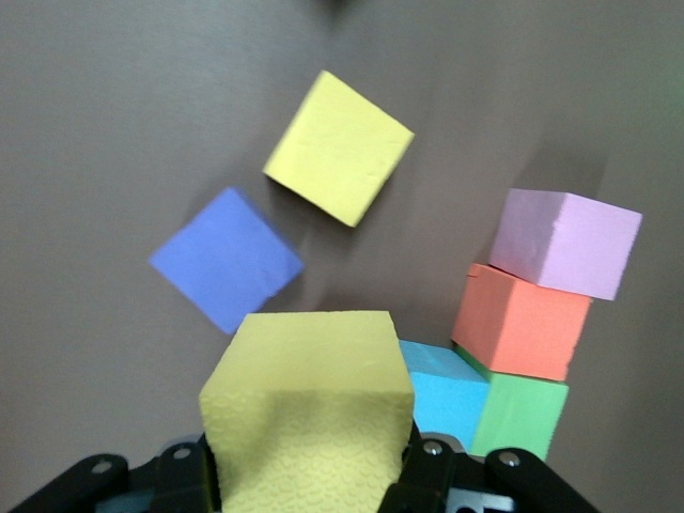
1. Guess how far the spot at column 141, row 72 is from the lens. Measure in cm. Format: JSON
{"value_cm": 25.0}
2. Guess how far the spot at column 170, row 398 is from the lens. Measure in cm. Format: JSON
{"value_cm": 28.8}
3. Guess how far the spot at column 569, row 227 is from the lens. Measure in cm. Format: JSON
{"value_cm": 25.4}
4. Guess how far the spot at column 649, row 41 is from the lens. Measure in cm. Format: JSON
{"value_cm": 30.8}
5. Guess how far the spot at column 553, row 378 is from the lens. Measure in cm. Format: JSON
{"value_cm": 27.8}
6. Guess how far the spot at column 146, row 19 is from the lens. Measure in cm. Format: JSON
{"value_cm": 24.5}
